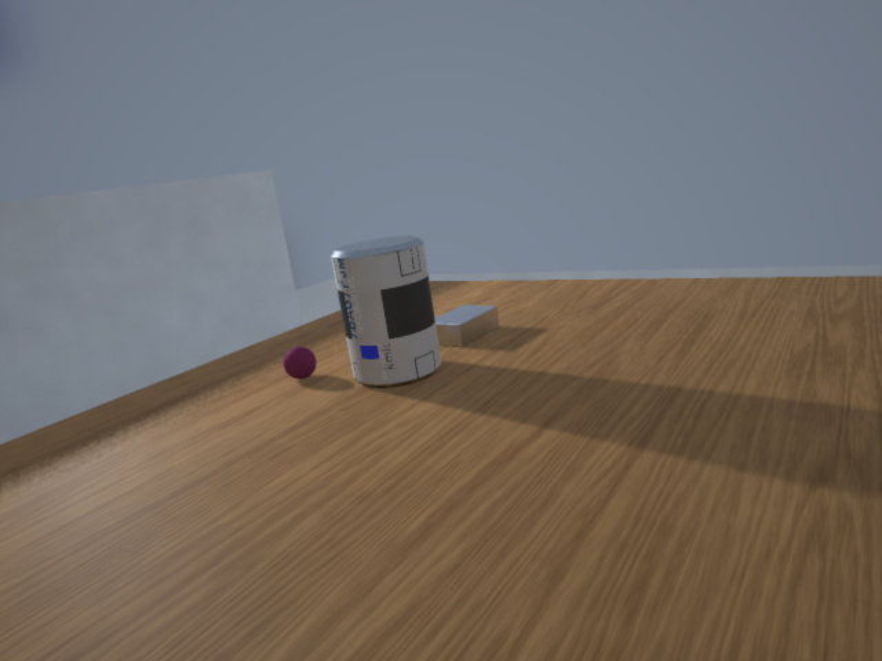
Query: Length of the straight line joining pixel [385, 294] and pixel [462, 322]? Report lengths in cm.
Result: 12
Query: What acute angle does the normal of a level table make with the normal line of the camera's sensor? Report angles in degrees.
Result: 75
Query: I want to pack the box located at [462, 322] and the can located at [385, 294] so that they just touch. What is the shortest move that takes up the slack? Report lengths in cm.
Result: 3
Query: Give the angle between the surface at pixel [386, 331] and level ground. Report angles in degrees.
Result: 90
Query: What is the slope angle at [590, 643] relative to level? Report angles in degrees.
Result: 0
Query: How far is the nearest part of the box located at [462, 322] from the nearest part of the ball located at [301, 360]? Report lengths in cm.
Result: 11
